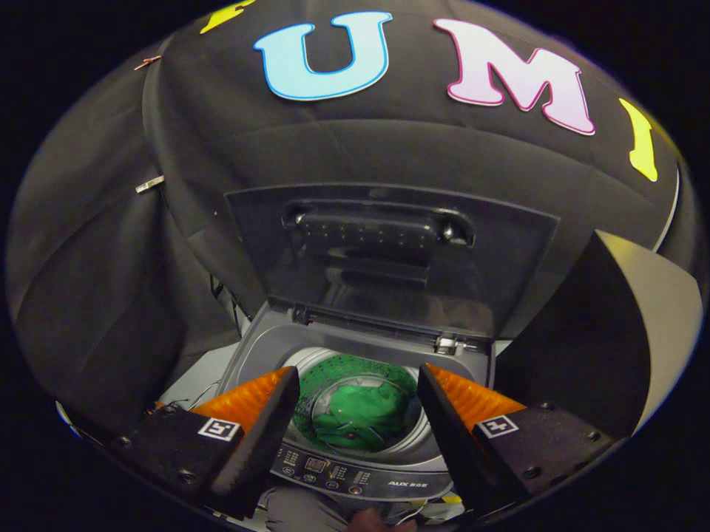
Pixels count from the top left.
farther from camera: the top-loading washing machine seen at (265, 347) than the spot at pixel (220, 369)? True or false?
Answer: False
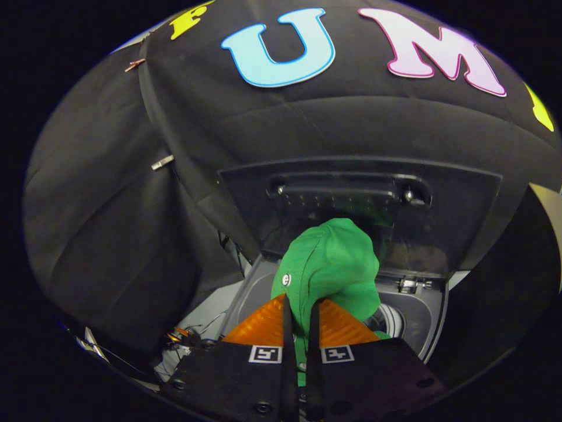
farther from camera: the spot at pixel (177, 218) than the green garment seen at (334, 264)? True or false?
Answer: True
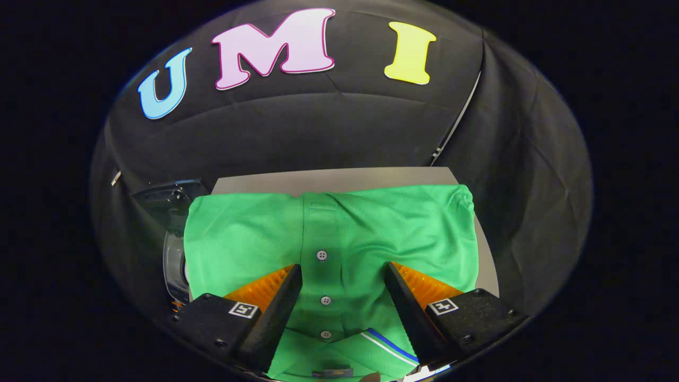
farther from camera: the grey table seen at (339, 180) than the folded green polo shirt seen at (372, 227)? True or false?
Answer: True
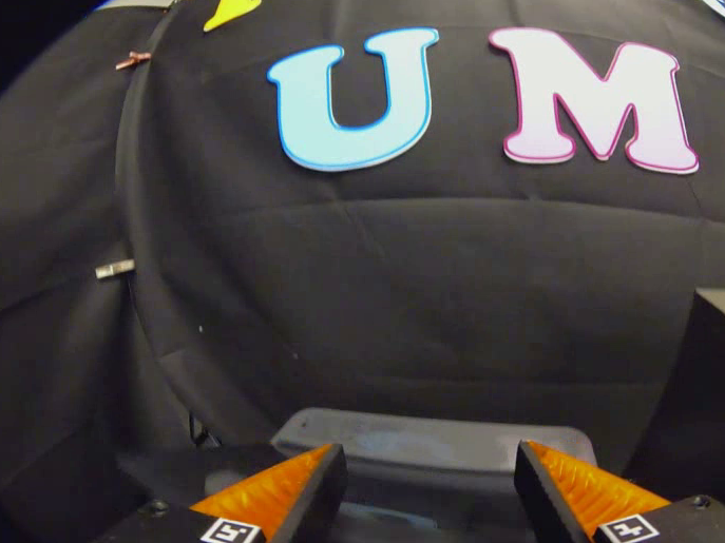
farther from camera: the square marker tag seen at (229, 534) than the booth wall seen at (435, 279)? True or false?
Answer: False
